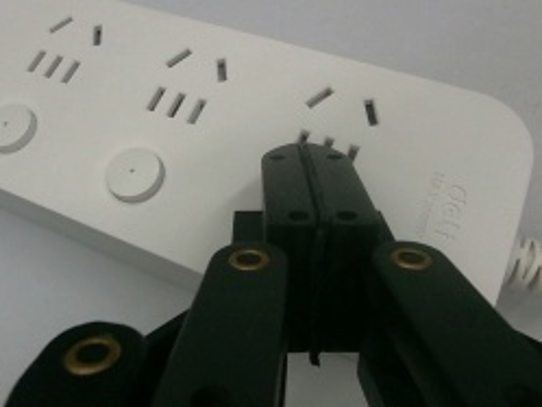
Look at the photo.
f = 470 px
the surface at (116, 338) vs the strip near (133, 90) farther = The strip near (133, 90)
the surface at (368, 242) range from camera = 83 millimeters
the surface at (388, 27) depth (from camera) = 169 millimeters
